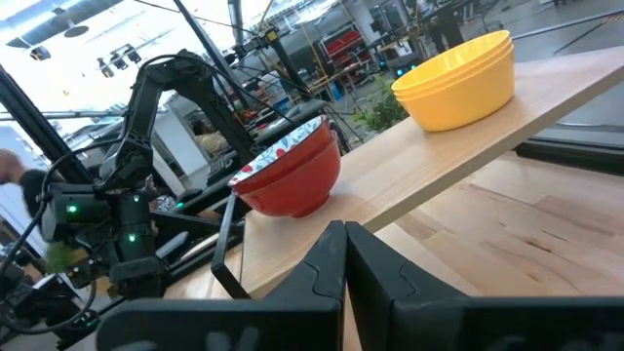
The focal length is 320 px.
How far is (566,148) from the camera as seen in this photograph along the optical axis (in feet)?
1.340

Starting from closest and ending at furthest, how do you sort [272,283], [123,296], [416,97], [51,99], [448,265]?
[272,283], [416,97], [448,265], [123,296], [51,99]

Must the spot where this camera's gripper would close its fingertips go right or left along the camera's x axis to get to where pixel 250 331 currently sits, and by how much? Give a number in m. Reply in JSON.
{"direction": "left", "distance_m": 0.018}

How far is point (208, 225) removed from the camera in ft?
2.477

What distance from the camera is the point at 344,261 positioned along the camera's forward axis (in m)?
0.075

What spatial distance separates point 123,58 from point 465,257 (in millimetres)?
3929

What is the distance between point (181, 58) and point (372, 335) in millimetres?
656

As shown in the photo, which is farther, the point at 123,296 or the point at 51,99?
the point at 51,99

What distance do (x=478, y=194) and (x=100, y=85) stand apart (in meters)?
3.942

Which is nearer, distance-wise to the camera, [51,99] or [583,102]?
[583,102]

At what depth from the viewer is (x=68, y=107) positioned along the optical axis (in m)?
3.289

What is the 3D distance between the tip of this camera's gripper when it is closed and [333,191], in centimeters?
23.0

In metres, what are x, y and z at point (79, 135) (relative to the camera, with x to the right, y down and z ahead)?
(-2.514, -0.450, 3.369)

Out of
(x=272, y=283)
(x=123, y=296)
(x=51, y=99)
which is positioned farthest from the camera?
(x=51, y=99)

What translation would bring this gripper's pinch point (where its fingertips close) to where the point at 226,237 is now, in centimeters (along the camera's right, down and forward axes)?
(-8.7, 3.5, 17.0)

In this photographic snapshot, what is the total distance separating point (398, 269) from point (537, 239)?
0.350 m

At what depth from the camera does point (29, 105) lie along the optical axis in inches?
25.00

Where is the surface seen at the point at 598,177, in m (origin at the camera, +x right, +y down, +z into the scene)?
(0.334, 0.001, 0.367)

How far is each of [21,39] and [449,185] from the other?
3753 mm

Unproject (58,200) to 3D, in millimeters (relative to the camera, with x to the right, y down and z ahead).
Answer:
(-349, 32, 430)

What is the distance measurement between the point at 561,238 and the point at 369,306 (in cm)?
34.7

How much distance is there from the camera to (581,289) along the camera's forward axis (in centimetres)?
26.8

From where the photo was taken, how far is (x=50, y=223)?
428 mm

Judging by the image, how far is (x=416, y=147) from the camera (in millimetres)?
326

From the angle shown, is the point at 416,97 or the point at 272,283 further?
the point at 416,97

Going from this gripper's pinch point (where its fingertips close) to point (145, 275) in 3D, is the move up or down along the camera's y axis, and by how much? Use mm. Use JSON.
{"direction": "down", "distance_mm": 117}

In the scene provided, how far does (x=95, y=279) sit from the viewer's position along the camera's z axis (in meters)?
0.441
